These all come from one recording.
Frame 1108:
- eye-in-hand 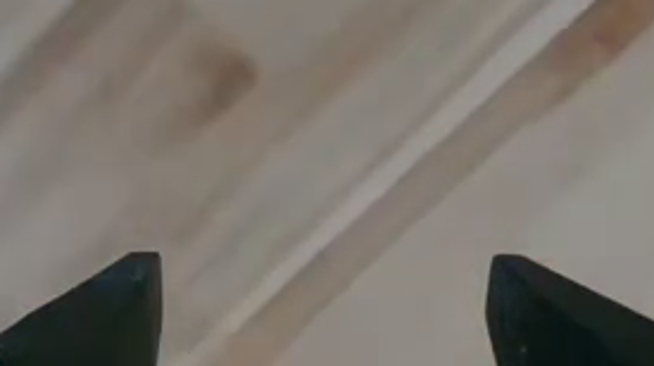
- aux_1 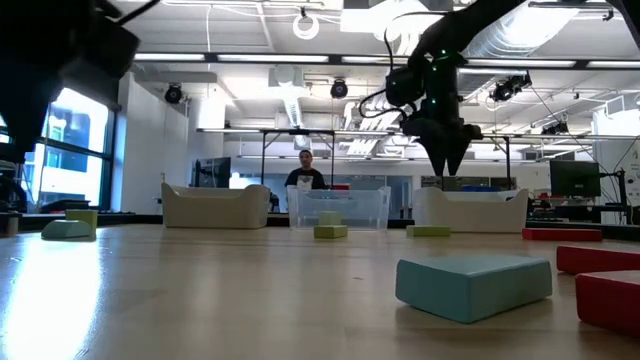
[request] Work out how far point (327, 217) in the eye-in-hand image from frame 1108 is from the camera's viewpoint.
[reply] 19.9cm
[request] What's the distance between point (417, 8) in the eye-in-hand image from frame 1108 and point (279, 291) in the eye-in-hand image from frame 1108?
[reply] 8.0cm
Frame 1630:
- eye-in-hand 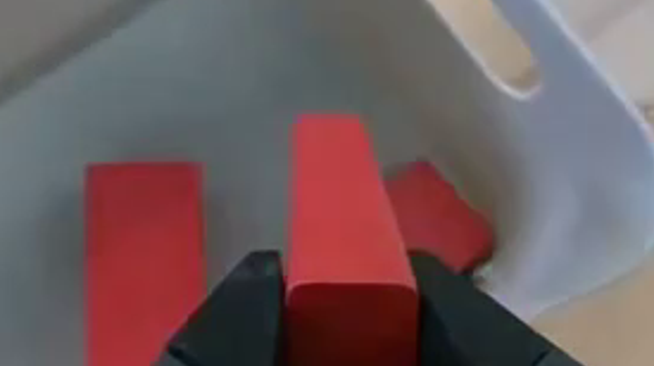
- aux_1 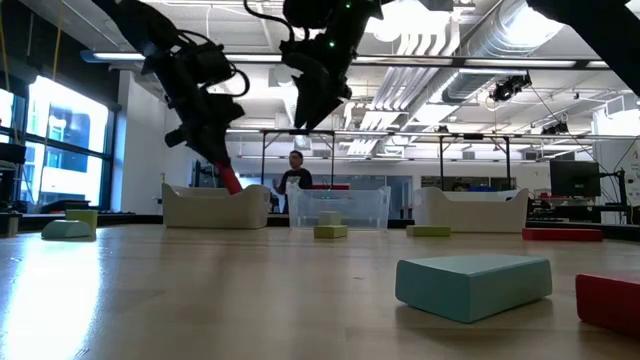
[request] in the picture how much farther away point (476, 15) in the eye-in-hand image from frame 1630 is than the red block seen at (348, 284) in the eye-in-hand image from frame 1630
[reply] 16.3cm
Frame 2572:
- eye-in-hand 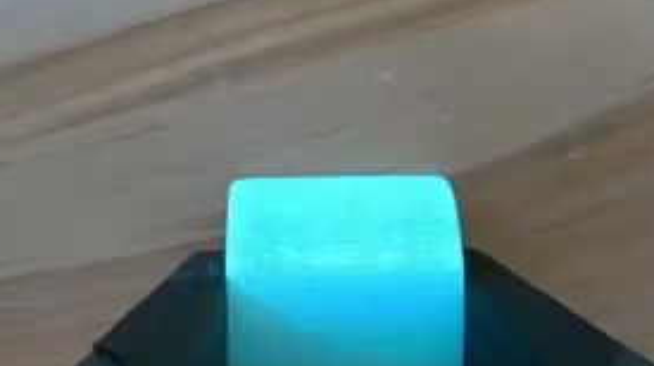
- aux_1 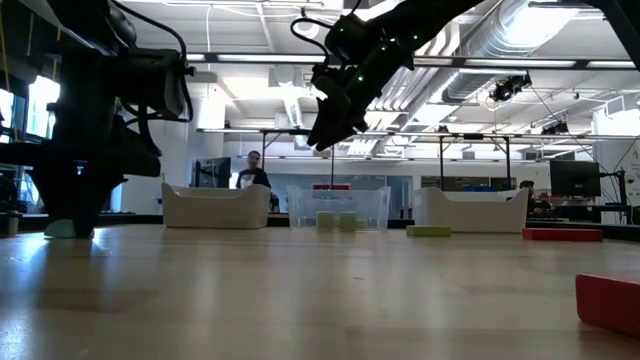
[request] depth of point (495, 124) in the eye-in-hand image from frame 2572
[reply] 9.6cm
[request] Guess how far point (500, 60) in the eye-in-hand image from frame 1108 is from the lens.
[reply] 19.5cm
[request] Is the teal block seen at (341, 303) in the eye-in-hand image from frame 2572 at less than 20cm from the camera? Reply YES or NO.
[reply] YES
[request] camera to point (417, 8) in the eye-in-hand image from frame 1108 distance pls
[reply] 18.6cm
